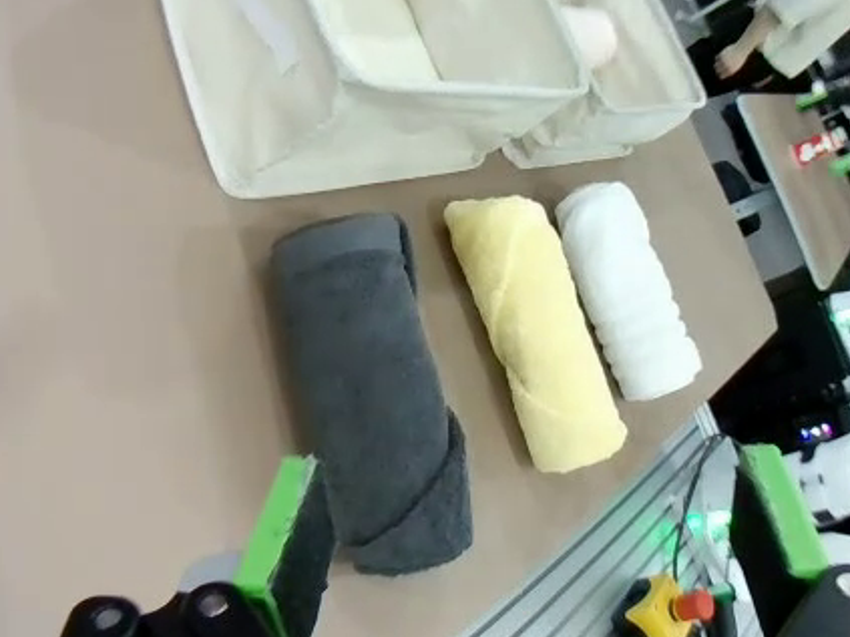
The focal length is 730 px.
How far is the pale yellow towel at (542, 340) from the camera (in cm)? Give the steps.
Real size ≈ 21.2 cm
Endpoints: (490, 199), (588, 463)
Size in pixels = √((588 − 490)² + (463 − 199)²) = 282 px
Depth = focal length × real size ÷ size in pixels = 730 × 21.2 ÷ 282 = 54.9 cm
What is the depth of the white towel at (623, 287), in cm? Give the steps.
Real size ≈ 20.4 cm
Endpoints: (585, 188), (665, 392)
Size in pixels = √((665 − 585)² + (392 − 188)²) = 219 px
Depth = focal length × real size ÷ size in pixels = 730 × 20.4 ÷ 219 = 68.0 cm
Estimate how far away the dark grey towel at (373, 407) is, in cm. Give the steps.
Real size ≈ 19.9 cm
Endpoints: (324, 224), (418, 569)
Size in pixels = √((418 − 324)² + (569 − 224)²) = 358 px
Depth = focal length × real size ÷ size in pixels = 730 × 19.9 ÷ 358 = 40.6 cm
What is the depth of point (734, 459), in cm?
111.8
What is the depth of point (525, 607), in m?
0.70
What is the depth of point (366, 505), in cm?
37.0
